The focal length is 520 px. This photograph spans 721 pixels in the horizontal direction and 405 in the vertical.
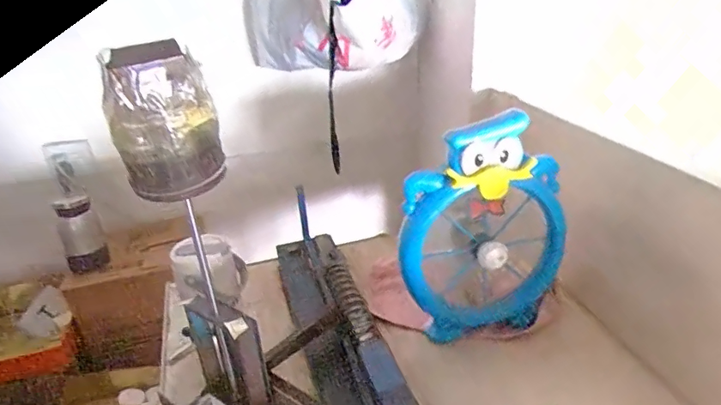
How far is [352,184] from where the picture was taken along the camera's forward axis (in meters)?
1.467

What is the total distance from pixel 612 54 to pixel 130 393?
1.417m

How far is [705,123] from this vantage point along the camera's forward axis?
1.560 m

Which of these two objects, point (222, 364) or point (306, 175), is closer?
point (222, 364)

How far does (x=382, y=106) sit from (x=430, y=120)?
161 millimetres

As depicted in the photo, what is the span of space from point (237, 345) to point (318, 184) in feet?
3.412

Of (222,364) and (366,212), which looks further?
(366,212)

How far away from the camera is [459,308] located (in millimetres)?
734

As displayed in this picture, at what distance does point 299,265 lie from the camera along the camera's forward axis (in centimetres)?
83.5

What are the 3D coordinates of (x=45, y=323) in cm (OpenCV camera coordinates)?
(-73.2, 28.2, 119.9)

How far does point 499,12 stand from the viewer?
3.190 feet

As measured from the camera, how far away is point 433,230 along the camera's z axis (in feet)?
2.216

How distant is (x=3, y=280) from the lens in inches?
47.30

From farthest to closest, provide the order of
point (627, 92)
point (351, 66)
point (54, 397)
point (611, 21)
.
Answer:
point (627, 92)
point (611, 21)
point (54, 397)
point (351, 66)

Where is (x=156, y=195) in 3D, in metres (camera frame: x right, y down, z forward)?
(-0.125, -0.004, 0.316)

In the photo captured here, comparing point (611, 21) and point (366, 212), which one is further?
point (366, 212)

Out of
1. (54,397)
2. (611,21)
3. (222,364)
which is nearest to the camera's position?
(222,364)

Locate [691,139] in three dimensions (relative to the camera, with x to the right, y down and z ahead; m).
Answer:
(1.011, -0.193, 1.575)

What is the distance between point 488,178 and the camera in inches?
25.46

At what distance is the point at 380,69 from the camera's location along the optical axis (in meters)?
1.074

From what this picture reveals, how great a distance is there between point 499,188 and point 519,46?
1.878 feet

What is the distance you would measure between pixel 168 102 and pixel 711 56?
1642mm

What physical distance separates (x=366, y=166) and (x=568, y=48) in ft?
1.914
